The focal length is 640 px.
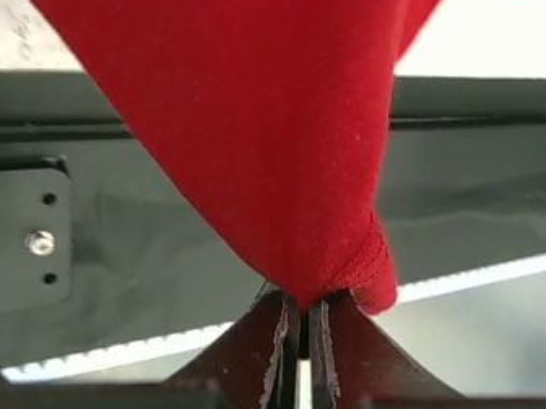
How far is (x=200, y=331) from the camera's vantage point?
0.370 meters

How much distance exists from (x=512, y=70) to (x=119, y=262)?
286 millimetres

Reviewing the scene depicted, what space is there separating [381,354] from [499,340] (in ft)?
1.611

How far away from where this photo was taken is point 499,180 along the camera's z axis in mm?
456

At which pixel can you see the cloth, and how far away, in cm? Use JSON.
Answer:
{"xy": [254, 47], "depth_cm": 18.3}

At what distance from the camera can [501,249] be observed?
485 mm

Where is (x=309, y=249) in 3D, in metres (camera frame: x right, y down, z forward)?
(0.008, 0.009, 0.129)

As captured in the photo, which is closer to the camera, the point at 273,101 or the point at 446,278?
the point at 273,101

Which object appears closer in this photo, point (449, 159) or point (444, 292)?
point (449, 159)

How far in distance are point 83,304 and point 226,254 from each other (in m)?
0.080

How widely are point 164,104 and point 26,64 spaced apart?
11.8 cm

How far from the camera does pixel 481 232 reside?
0.467m

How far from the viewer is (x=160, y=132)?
189mm

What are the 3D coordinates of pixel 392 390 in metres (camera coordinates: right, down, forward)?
(0.014, 0.022, 0.075)

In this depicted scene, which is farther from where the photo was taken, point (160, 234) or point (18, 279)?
point (160, 234)

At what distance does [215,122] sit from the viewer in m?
0.180

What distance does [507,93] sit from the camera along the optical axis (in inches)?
17.02

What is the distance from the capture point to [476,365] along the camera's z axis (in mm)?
534
